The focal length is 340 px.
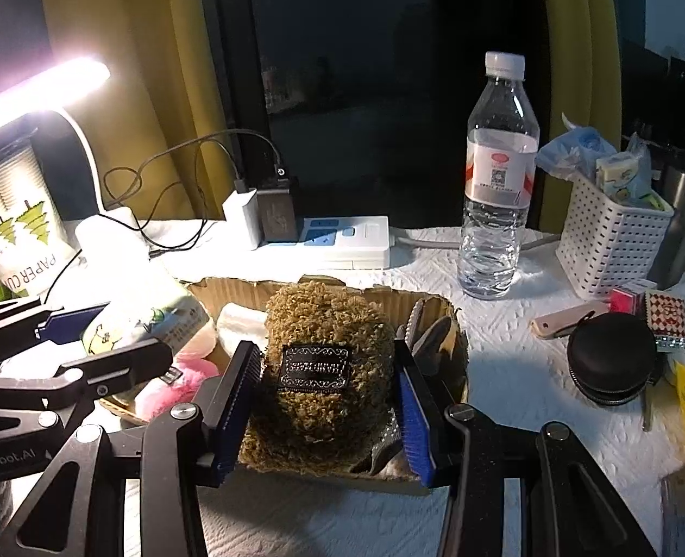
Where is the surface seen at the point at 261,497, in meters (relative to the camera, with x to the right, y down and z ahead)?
(-0.052, 0.148, 0.185)

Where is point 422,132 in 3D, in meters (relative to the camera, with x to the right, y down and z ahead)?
(0.198, -0.350, 0.739)

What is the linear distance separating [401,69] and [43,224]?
75.2 cm

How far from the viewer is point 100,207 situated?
35.5 cm

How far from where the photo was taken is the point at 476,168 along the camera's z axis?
0.241 metres

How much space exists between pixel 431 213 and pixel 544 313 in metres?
0.642

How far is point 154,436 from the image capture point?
6.4 cm

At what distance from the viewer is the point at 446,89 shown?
2.208 feet

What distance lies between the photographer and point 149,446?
60 mm

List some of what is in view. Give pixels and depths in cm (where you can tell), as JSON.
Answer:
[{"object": "power strip", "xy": [347, 242], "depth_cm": 36.4}, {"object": "brown fuzzy plush", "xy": [326, 356], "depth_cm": 10.5}, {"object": "lit desk lamp", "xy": [38, 95]}, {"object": "white basket", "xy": [608, 242], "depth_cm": 24.4}, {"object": "black round case", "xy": [610, 356]}, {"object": "water bottle", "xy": [496, 187]}]

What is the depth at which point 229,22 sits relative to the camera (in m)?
0.506

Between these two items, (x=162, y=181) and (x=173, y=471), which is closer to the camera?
(x=173, y=471)

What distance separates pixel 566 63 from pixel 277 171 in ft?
2.431

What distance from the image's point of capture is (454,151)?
776mm

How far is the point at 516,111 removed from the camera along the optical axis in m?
0.207

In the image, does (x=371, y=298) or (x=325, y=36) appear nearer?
(x=371, y=298)

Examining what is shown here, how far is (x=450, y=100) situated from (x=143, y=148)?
2.211 ft

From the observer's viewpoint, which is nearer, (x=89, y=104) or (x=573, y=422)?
(x=573, y=422)
